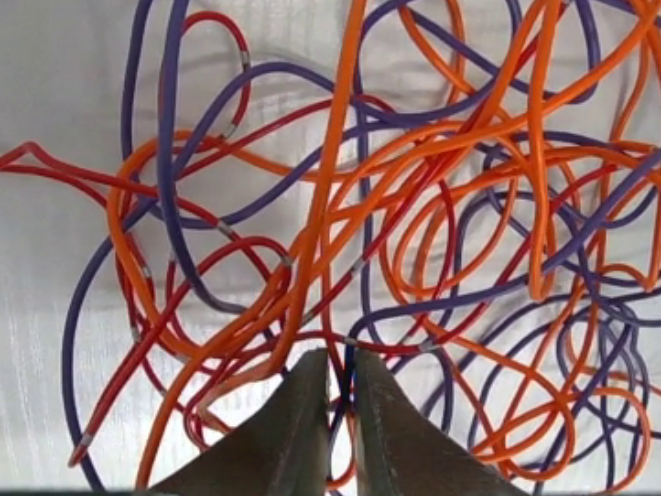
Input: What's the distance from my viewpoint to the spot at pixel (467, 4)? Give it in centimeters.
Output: 14.5 cm
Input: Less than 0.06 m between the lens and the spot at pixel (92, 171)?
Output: no
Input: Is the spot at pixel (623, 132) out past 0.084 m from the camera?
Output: yes
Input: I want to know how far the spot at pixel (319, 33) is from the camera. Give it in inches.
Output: 5.5 in
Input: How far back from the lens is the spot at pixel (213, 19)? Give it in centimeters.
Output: 13.1 cm
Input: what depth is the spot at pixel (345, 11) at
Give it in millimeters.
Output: 138 mm
